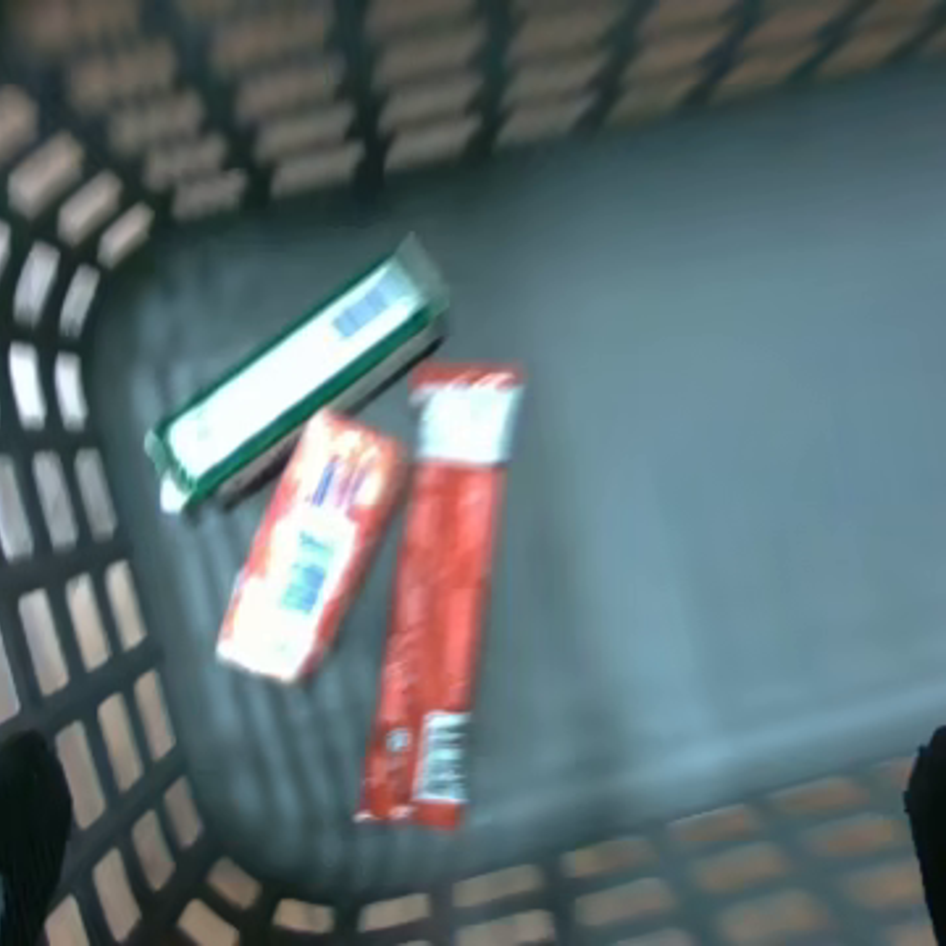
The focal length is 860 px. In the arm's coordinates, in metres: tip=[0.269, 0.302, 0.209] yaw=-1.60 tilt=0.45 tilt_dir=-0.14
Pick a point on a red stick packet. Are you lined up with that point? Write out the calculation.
Red stick packet: pixel (466, 392)
Where the gripper would land: (459, 574)
Offset right in the image: about 0.001 m
Offset up in the image: about 0.058 m
Image right, in the arm's axes = (cos(yaw), sin(yaw)) = (cos(-1.60), sin(-1.60)) = (-0.029, -1.000)
Image up, in the arm's axes = (-sin(yaw), cos(yaw)) = (1.000, -0.029)
Move = offset right * image right + offset up * image up = 0.001 * (-0.029, -1.000) + 0.058 * (1.000, -0.029) = (0.058, -0.003) m
Target = tip + move = (0.269, 0.302) + (0.058, -0.003) = (0.327, 0.299) m
Length of the move = sqrt(0.058^2 + (-0.003)^2) = 0.058 m
Lined up (within 0.02 m)? 0.058 >= 0.02, so no
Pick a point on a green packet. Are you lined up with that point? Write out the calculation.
Green packet: pixel (371, 329)
Where the gripper would land: (459, 574)
Offset right in the image: about -0.027 m
Offset up in the image: about 0.074 m
Image right, in the arm's axes = (cos(yaw), sin(yaw)) = (cos(-1.60), sin(-1.60)) = (-0.029, -1.000)
Image up, in the arm's axes = (-sin(yaw), cos(yaw)) = (1.000, -0.029)
Move = offset right * image right + offset up * image up = -0.027 * (-0.029, -1.000) + 0.074 * (1.000, -0.029) = (0.075, 0.025) m
Target = tip + move = (0.269, 0.302) + (0.075, 0.025) = (0.344, 0.327) m
Length of the move = sqrt(0.075^2 + 0.025^2) = 0.079 m
Lined up (within 0.02 m)? 0.079 >= 0.02, so no
